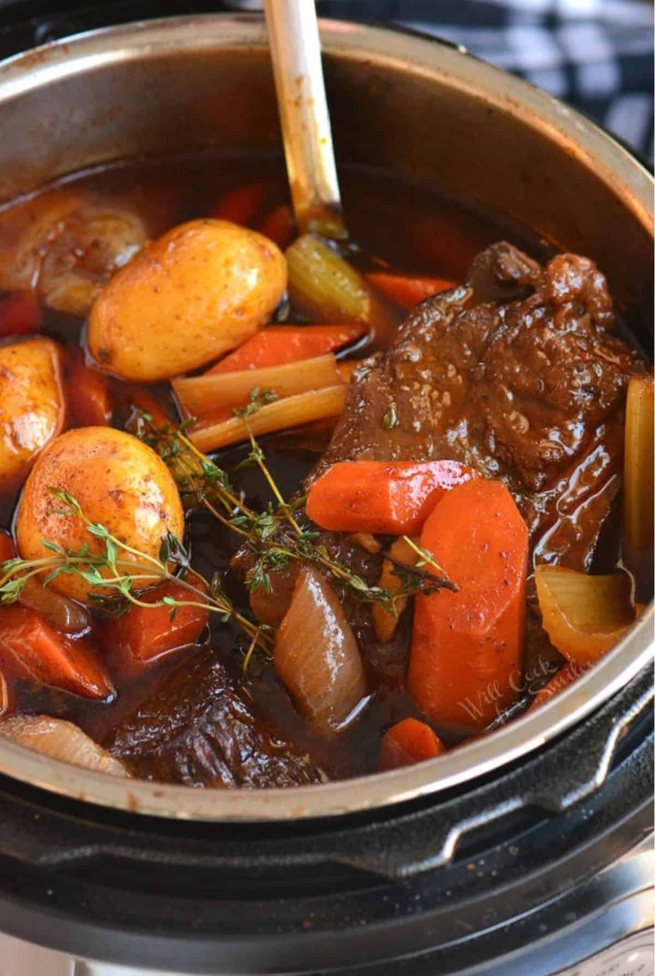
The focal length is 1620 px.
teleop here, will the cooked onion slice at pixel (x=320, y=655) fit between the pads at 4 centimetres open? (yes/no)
Yes

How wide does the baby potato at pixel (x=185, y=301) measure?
4.1 centimetres

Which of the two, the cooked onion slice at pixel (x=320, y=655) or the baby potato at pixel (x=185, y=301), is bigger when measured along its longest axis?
The baby potato

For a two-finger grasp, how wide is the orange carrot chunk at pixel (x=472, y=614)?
3.0 centimetres

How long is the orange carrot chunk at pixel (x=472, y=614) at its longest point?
6.8 centimetres

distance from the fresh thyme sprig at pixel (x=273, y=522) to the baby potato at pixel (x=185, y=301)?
9.1 centimetres

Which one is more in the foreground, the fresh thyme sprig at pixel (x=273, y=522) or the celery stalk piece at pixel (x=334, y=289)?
The fresh thyme sprig

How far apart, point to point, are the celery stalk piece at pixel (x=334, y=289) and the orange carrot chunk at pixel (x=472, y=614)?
14.9 centimetres

